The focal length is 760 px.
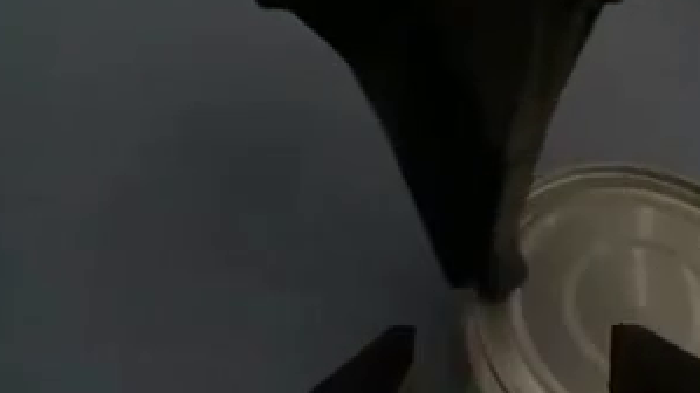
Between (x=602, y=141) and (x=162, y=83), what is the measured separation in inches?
5.64

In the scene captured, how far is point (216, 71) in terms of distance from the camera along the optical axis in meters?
0.26

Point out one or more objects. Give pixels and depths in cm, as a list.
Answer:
- silver-lidded tin (659,305): 16.7 cm

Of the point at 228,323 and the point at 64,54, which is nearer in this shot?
the point at 228,323

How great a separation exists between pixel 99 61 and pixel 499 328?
160mm

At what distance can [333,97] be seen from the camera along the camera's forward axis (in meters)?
0.25

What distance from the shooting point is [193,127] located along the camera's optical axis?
24.0cm

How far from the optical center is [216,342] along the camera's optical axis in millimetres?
196

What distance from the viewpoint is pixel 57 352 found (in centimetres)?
19.3

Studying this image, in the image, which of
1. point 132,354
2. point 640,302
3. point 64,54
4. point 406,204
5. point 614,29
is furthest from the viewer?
point 614,29

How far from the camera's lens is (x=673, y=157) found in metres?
0.24

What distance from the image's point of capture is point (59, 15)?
0.880ft

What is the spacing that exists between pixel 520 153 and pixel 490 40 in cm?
2.4

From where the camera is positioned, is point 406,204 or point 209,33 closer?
point 406,204

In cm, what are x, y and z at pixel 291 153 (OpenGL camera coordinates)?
(-1.7, 1.3, -23.6)

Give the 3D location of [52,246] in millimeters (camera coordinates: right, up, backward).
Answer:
(-78, -14, -212)

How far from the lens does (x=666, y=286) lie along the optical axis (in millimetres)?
169

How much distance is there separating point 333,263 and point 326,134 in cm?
4.8
